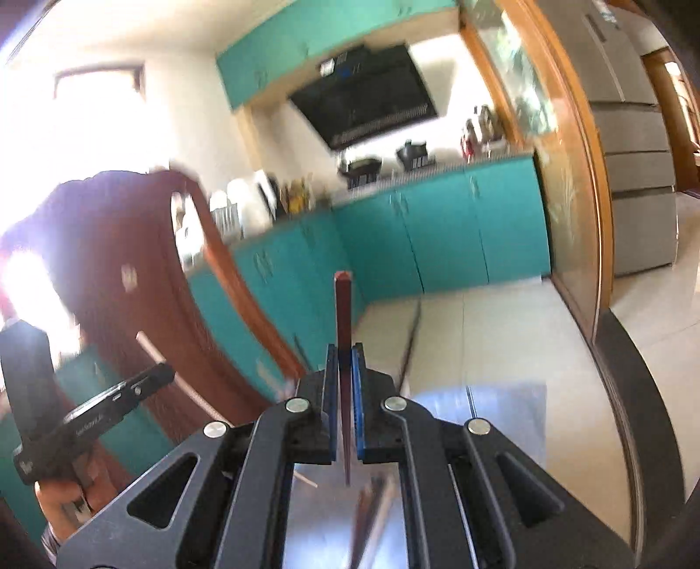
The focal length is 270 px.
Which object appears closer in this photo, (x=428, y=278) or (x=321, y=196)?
(x=428, y=278)

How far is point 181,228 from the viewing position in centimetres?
108.0

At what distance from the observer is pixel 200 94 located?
4.412 feet

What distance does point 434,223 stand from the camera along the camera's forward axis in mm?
1469

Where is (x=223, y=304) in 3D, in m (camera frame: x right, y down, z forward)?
(-0.432, 0.071, 0.878)

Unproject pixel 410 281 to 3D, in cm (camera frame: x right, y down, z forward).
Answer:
(39.9, -2.1, 168.4)

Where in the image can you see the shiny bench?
(502,416)

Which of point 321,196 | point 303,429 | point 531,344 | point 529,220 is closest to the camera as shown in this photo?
point 303,429

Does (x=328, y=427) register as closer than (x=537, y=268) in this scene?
Yes

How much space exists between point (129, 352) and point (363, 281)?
1.58m

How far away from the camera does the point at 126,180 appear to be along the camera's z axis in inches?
11.94

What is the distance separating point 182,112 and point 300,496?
1964 mm

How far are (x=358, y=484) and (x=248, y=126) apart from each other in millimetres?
2129

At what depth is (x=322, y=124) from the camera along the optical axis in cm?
169.1

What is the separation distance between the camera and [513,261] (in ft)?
4.54

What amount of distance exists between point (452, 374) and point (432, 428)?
3.698 ft

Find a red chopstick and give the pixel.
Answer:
[343,306]

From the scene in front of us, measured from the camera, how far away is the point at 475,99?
142.0cm

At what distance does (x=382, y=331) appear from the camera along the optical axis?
1574mm
